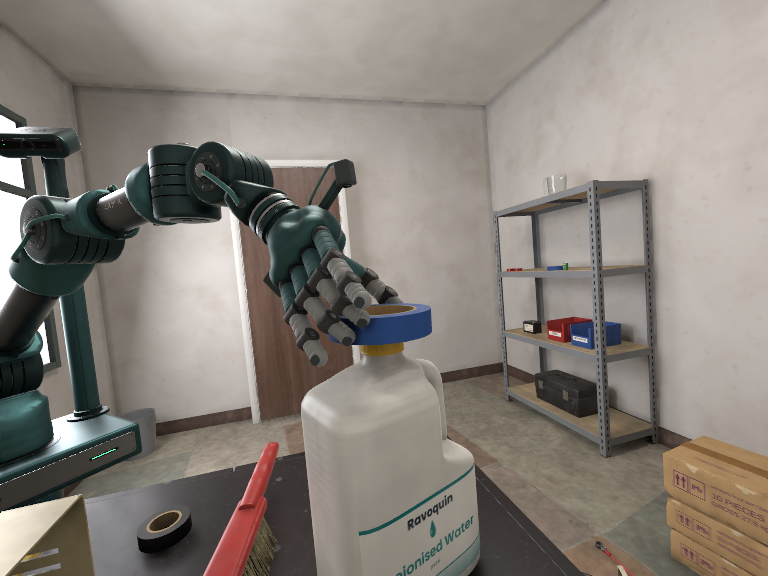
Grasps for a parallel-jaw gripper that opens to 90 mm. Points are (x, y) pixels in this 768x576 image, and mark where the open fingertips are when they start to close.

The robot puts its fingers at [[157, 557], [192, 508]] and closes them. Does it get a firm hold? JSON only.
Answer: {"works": true}

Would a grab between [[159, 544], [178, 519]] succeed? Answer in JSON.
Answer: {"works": false, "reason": "too_narrow"}

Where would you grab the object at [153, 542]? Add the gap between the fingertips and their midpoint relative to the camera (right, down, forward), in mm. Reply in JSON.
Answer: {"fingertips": [[128, 548], [200, 516]], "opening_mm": 83, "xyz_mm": [-298, 333, 464]}

